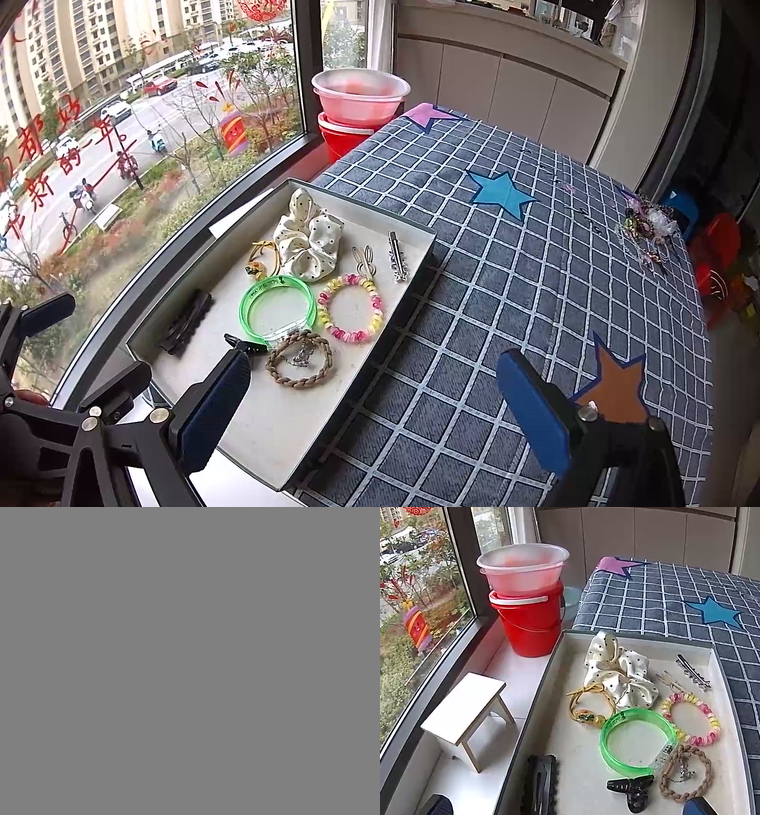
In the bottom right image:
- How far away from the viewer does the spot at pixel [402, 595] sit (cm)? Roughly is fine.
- 82 cm
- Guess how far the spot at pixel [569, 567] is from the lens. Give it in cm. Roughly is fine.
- 163 cm
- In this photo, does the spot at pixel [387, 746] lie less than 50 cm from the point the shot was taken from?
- no
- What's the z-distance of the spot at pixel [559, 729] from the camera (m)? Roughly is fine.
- 0.28 m
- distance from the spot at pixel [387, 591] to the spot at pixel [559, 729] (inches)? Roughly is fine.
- 32 in
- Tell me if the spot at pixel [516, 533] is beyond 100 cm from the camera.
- yes
